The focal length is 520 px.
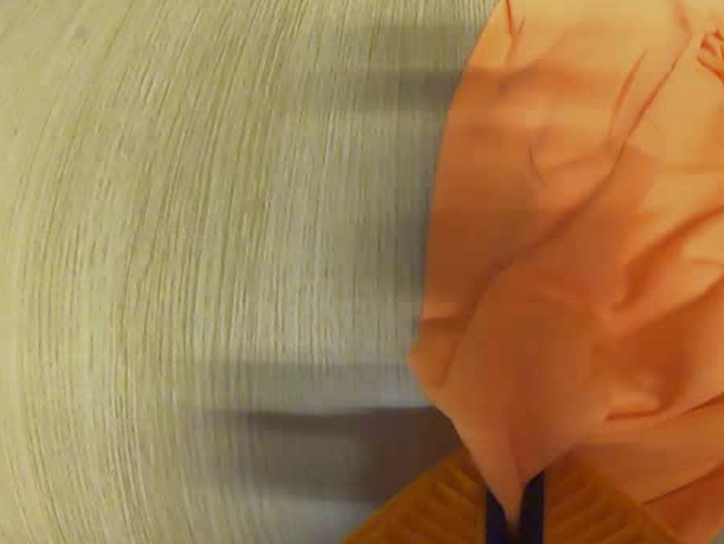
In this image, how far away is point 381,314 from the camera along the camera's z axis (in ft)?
0.611

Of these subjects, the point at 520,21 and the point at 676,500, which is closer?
the point at 676,500

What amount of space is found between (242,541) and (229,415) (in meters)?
0.057

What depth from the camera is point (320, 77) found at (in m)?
0.220

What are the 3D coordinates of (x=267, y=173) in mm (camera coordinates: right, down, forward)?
(-41, -45, 209)

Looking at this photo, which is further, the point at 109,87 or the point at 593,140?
the point at 109,87

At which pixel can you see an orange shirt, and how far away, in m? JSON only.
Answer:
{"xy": [641, 192], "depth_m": 0.173}

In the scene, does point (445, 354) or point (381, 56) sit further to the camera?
point (381, 56)

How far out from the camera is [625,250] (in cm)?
16.7

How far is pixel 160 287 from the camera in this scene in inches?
7.96

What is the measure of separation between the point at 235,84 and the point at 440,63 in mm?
98

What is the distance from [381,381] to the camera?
0.589 feet

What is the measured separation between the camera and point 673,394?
14.6 centimetres

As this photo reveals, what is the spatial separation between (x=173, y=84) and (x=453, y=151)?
0.492 feet

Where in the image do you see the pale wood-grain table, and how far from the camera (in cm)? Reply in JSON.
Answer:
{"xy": [128, 208], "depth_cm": 21.6}

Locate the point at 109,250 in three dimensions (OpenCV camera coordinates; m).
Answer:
(-0.116, -0.008, 0.211)

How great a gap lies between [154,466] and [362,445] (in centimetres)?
8.9

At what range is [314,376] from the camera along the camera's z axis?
18.4 centimetres

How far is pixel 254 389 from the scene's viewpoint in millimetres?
186
